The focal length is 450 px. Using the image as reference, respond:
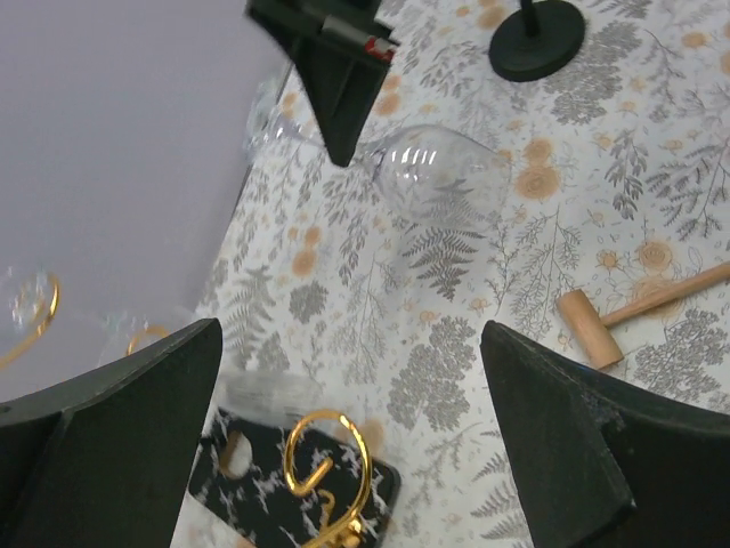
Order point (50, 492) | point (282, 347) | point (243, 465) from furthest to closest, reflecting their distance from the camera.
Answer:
1. point (282, 347)
2. point (243, 465)
3. point (50, 492)

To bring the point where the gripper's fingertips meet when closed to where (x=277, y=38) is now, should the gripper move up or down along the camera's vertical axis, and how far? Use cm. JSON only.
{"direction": "up", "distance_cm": 17.5}

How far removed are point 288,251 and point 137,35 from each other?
356mm

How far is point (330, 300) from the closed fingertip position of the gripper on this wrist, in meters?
0.43

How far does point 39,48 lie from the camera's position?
511 millimetres

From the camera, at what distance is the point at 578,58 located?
52.8cm

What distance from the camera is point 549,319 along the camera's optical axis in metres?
0.44

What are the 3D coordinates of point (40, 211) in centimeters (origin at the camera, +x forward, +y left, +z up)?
(52.8, 37.7, 7.9)

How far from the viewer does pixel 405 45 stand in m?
0.68

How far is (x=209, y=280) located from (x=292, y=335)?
0.671 feet

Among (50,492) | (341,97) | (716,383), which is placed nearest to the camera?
(50,492)

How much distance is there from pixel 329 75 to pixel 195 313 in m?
0.49

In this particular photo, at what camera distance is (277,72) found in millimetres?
816

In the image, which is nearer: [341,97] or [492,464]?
[341,97]

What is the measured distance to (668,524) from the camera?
0.07 m

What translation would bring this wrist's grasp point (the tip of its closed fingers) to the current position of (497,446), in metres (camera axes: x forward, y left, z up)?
(0.273, -0.136, -0.142)

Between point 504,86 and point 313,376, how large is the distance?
1.436ft

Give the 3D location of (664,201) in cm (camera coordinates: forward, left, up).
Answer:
(42.7, -29.8, 7.4)

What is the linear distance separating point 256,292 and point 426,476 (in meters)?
0.34

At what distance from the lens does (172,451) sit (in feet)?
0.37

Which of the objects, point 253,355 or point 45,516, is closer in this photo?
point 45,516

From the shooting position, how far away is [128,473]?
0.09 meters

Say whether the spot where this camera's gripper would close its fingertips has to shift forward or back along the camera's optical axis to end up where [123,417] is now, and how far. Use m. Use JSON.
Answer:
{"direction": "back", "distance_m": 0.062}

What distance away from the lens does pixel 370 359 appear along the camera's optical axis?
0.52m

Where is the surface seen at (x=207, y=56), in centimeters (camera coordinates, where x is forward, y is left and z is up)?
(69.3, 23.3, 34.6)

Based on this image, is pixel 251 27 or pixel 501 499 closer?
pixel 501 499

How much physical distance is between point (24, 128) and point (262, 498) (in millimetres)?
502
